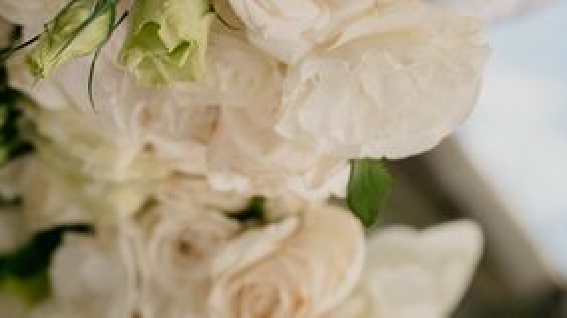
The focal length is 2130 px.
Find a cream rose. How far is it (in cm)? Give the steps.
Pixel: (386, 82)
Endpoints: (277, 130), (480, 40)
Apparent span = √((480 - 277)² + (130 - 40)²) = 222 px
Actual span ≈ 7.3 cm
Depth = focal length × actual span / apparent span = 2130 × 7.3 / 222 = 70.0 cm
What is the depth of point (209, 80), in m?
0.720
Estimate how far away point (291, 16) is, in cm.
68.9
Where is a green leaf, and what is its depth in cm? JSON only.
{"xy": [20, 269], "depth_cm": 87.9}
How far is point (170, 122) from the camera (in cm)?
73.8
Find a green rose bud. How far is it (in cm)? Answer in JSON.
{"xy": [170, 28], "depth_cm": 69.1}
